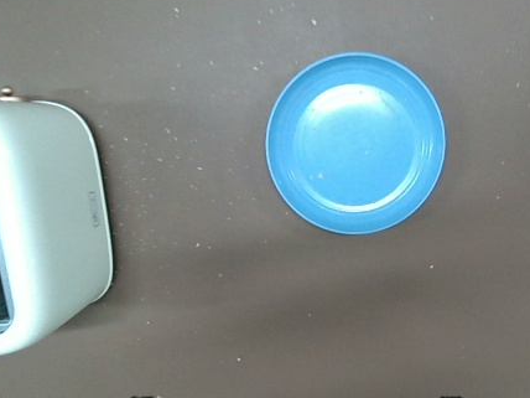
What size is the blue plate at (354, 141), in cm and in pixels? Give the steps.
Actual size ≈ 19.8 cm
Edges: (356, 53), (356, 233)
Apparent size = 233 - 53 = 180 px
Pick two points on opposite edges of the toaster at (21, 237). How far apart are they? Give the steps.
Actual size ≈ 22.9 cm
Edges: (21, 98), (21, 347)
Apparent size = 347 - 98 = 249 px
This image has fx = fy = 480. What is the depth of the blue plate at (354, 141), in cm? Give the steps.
Distance = focal length · actual size / apparent size = 480 · 19.8 / 180 = 52.8 cm
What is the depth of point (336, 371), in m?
0.610
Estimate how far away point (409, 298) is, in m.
0.595
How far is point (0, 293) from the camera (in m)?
0.435
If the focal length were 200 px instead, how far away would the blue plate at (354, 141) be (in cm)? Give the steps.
Distance = focal length · actual size / apparent size = 200 · 19.8 / 180 = 22.0 cm
